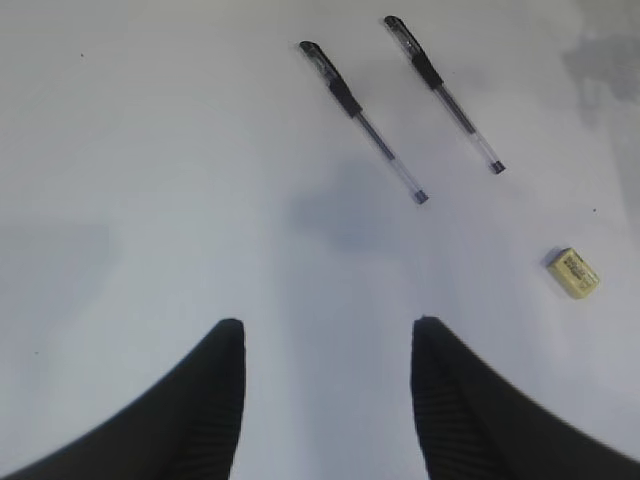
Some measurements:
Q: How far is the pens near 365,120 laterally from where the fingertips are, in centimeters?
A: Looks like 3.0 centimeters to the right.
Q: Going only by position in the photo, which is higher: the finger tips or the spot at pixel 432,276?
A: In the photo, the spot at pixel 432,276 appears higher than the finger tips.
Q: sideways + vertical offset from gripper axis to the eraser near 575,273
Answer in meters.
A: The gripper should go 0.184 meters to the right and 0.093 meters down.
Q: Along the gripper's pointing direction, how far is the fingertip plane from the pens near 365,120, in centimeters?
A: Roughly 27.4 centimeters.
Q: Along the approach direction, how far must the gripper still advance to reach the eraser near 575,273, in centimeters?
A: Something like 22.8 centimeters.
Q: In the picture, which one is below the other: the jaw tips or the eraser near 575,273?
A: The jaw tips appear below the eraser near 575,273 in the picture.
